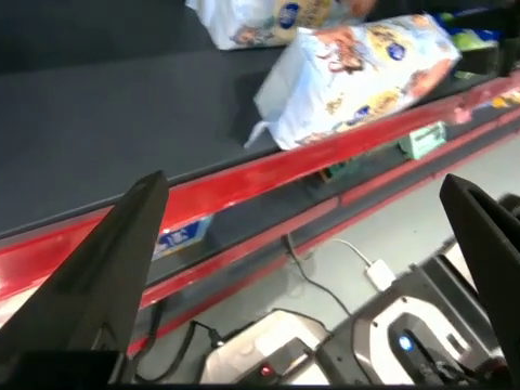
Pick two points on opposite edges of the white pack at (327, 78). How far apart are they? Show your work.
True span ≈ 23.3 cm
Opposite edges: (256, 102), (449, 38)
Span in the image = √((449 − 256)² + (102 − 38)²) = 203 px
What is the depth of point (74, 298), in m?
0.07
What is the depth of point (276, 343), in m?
1.04
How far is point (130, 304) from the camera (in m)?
0.10
